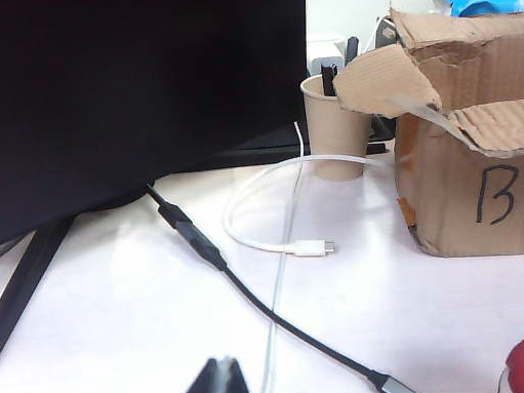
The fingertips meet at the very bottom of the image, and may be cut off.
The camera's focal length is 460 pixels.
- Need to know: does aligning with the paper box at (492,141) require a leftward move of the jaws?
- no
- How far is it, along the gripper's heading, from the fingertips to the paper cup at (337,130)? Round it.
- 36 cm
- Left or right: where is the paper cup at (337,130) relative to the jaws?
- right
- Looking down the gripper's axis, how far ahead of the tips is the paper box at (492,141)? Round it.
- 17 cm
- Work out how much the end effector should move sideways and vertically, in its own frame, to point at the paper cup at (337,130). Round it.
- 7 cm to the right and 9 cm down
